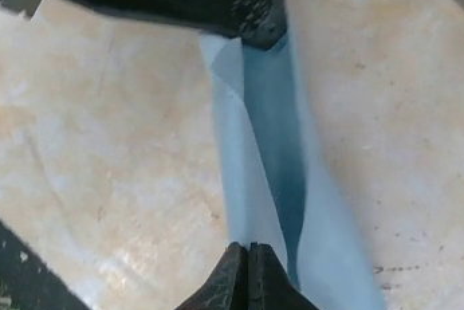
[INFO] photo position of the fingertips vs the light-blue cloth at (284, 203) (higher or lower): Lower.
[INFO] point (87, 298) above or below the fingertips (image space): Below.
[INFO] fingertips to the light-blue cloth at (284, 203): 6.0 centimeters.
